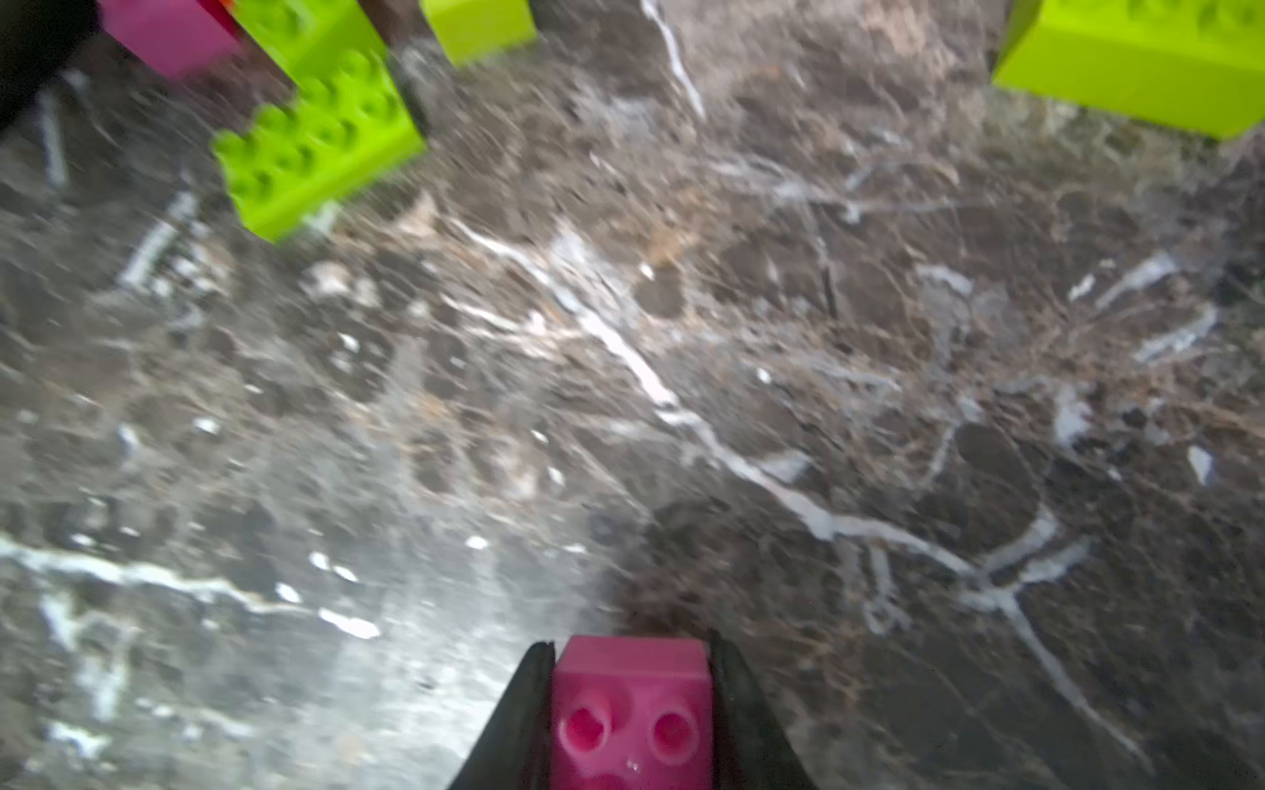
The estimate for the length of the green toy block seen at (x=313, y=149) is 6.2 centimeters.
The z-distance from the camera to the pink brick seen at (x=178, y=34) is 15.7 centimeters.
